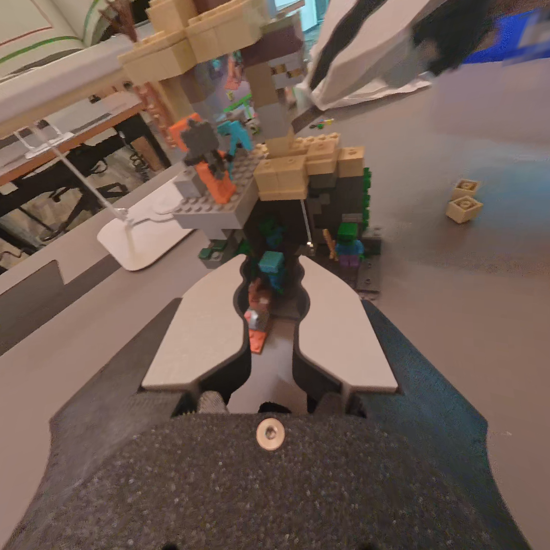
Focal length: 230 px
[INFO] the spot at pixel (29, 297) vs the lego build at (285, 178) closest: lego build at (285, 178)
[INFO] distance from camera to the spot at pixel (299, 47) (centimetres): 12
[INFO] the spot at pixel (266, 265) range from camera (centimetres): 17
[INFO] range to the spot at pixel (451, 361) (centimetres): 14
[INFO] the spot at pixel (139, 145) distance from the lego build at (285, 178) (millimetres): 2638
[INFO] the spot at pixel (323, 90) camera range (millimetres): 152
